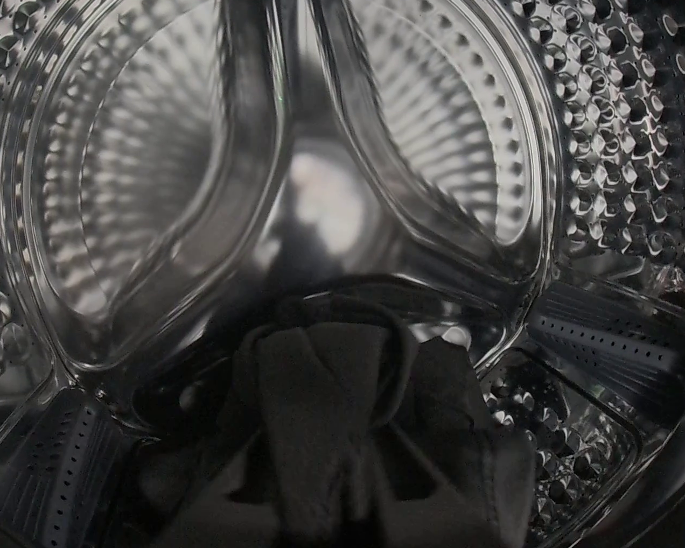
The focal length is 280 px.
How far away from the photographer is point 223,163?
0.148 meters

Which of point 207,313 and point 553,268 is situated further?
point 553,268

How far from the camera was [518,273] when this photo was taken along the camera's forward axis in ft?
0.877

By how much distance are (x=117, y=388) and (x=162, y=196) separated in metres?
0.173

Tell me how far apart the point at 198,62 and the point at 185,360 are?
210mm

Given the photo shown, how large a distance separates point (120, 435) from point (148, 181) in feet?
0.726

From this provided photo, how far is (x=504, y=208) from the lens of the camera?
24.3 centimetres

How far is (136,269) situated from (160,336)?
0.170 feet

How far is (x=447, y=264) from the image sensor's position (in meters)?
0.220

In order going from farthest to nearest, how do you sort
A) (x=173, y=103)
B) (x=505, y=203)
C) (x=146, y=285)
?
(x=505, y=203) → (x=146, y=285) → (x=173, y=103)

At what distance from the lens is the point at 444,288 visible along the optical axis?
231 mm

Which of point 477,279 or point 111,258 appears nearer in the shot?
point 111,258

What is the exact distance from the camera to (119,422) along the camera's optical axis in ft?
0.626

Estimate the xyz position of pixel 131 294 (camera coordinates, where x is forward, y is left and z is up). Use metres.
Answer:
(0.168, 0.150, -0.018)

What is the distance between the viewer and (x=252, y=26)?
12.4cm

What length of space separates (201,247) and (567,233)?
1.077 ft

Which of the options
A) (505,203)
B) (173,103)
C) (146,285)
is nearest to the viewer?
(173,103)

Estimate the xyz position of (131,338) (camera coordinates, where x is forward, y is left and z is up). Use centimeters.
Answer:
(17.8, 16.0, -5.3)

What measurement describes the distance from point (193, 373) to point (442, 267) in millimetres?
215

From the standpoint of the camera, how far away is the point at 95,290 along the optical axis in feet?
0.538

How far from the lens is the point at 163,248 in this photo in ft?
0.528

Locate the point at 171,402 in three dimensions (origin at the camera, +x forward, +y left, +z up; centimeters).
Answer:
(20.7, 14.6, -11.6)

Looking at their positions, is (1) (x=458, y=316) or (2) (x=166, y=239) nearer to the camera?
(2) (x=166, y=239)
